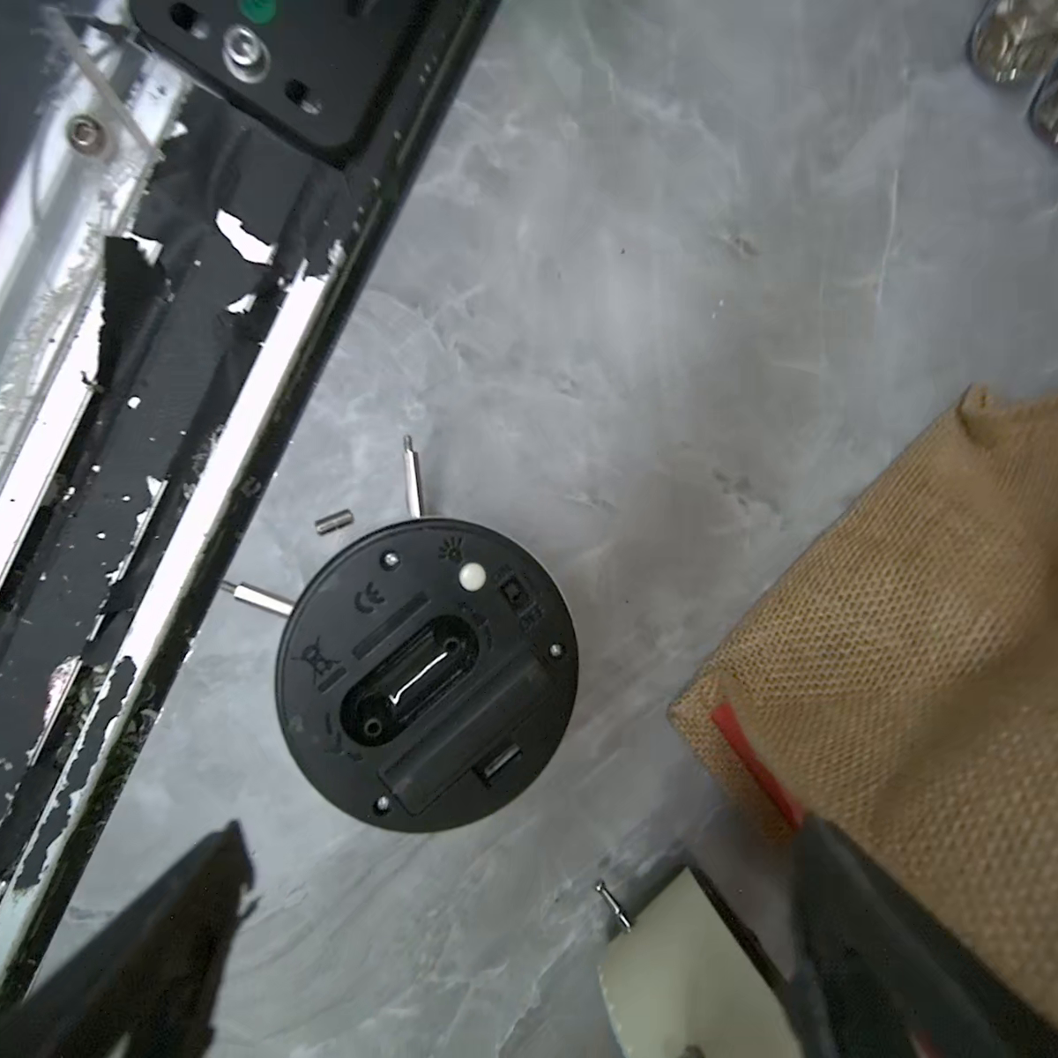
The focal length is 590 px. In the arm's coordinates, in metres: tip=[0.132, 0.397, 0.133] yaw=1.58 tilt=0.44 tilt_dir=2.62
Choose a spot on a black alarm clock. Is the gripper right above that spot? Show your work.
Black alarm clock: pixel (428, 675)
Spot straight below the gripper: (444, 688)
Gap right in the image ≈ -0.004 m
Gap up in the image ≈ 0.003 m
Image right, in the arm's axes = (cos(yaw), sin(yaw)) = (cos(1.58), sin(1.58)) = (-0.009, 1.000)
Image up, in the arm's axes = (-sin(yaw), cos(yaw)) = (-1.000, -0.009)
Move = gap right × image right + gap up × image up = -0.004 × (-0.009, 1.000) + 0.003 × (-1.000, -0.009) = (-0.003, -0.004) m
Goal = tip + move = (0.132, 0.397) + (-0.003, -0.004) = (0.129, 0.393) m
Length of the move = √((-0.003)² + (-0.004)²) = 0.005 m
Lined up (within 0.02 m)? 0.005 < 0.02, so yes
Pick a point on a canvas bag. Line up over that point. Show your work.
Canvas bag: pixel (1035, 642)
Spot straight below the gripper: (444, 688)
Gap right in the image ≈ 0.167 m
Gap up in the image ≈ 0.013 m
Image right, in the arm's axes = (cos(yaw), sin(yaw)) = (cos(1.58), sin(1.58)) = (-0.009, 1.000)
Image up, in the arm's axes = (-sin(yaw), cos(yaw)) = (-1.000, -0.009)
Move = gap right × image right + gap up × image up = 0.167 × (-0.009, 1.000) + 0.013 × (-1.000, -0.009) = (-0.015, 0.167) m
Goal = tip + move = (0.132, 0.397) + (-0.015, 0.167) = (0.117, 0.564) m
Length of the move = √((-0.015)² + 0.167²) = 0.168 m
Lined up before moving (within 0.02 m)? 0.168 ≥ 0.02, so no
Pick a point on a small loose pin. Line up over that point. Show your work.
Small loose pin: pixel (337, 520)
Spot straight below the gripper: (444, 688)
Gap right in the image ≈ -0.031 m
Gap up in the image ≈ 0.042 m
Image right, in the arm's axes = (cos(yaw), sin(yaw)) = (cos(1.58), sin(1.58)) = (-0.009, 1.000)
Image up, in the arm's axes = (-sin(yaw), cos(yaw)) = (-1.000, -0.009)
Move = gap right × image right + gap up × image up = -0.031 × (-0.009, 1.000) + 0.042 × (-1.000, -0.009) = (-0.042, -0.031) m
Goal = tip + move = (0.132, 0.397) + (-0.042, -0.031) = (0.090, 0.366) m
Length of the move = √((-0.042)² + (-0.031)²) = 0.052 m
Lined up before moving (within 0.02 m)? 0.052 ≥ 0.02, so no
